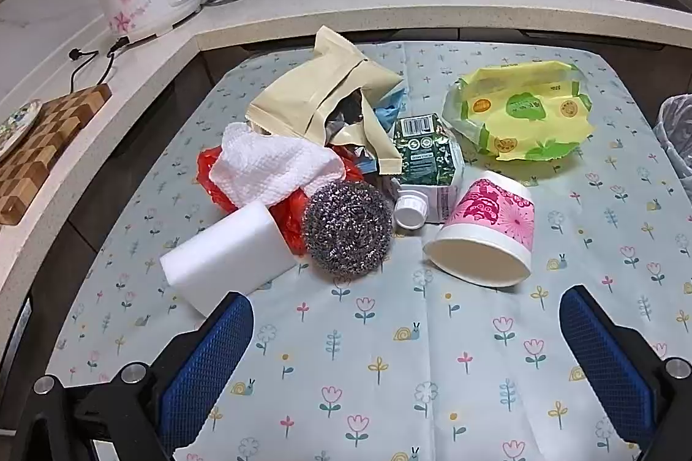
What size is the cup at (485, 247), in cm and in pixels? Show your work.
True size ≈ 9.3 cm
Opposite edges: (462, 280), (526, 190)
Apparent size = √((526 − 462)² + (280 − 190)²) = 110 px
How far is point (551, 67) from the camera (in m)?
0.374
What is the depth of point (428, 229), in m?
0.335
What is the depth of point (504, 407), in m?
0.218
